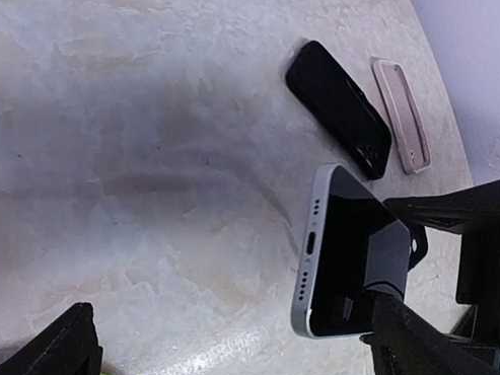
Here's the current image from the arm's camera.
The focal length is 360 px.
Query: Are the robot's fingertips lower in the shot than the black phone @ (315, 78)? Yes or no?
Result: yes
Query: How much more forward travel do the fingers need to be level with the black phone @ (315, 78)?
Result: around 27.0cm
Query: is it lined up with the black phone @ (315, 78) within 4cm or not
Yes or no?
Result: no
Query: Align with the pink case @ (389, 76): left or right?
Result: right
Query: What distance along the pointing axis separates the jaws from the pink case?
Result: around 37.7cm
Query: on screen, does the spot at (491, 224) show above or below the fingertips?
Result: above
